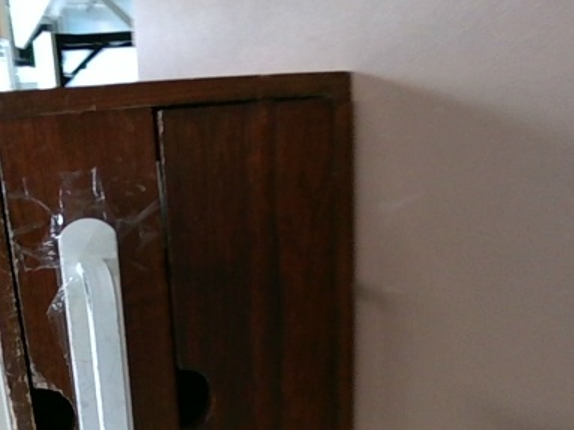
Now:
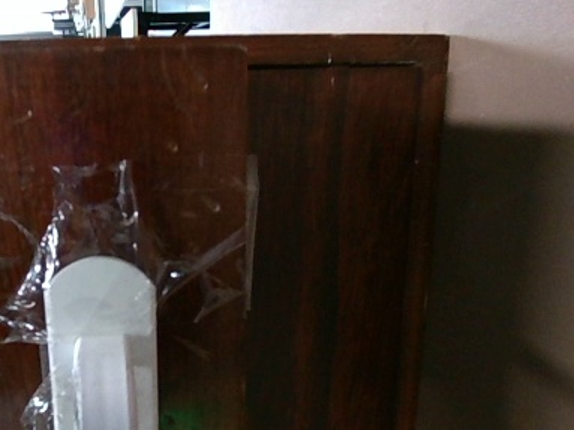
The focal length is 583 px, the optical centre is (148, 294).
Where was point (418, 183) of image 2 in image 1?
[338, 191]
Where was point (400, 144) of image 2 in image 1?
[321, 160]
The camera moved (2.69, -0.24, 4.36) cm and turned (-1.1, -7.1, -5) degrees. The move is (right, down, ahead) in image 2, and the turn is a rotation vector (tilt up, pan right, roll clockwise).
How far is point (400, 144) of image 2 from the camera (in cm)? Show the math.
Same point in image 1: (321, 160)
Lens distortion: small
Without the rotation = (321, 160) rotated by (1.1, 7.1, 5) degrees = (416, 161)
Disparity in y = 161 - 144 = 17 px
Pixels from centre = 161 - 294 = -133 px
Depth = (focal length * move down - pixels from centre * move ahead) / disparity = (583 * (-0.24) - (-133) * 4.36) / 17 = (-139.92 - (-579.88)) / 17 = 439.96 / 17 = 25.9 cm
